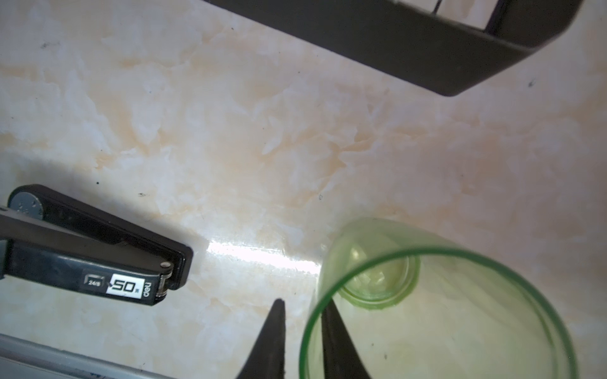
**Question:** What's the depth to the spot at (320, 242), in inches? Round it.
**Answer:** 6 inches

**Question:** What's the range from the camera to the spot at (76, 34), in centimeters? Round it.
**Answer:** 16 centimeters

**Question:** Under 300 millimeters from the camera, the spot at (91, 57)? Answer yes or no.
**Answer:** yes

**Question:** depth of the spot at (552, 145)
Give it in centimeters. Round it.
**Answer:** 14 centimeters

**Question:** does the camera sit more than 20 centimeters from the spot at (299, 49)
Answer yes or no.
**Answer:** no

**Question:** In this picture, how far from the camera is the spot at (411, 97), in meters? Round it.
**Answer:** 0.15 meters

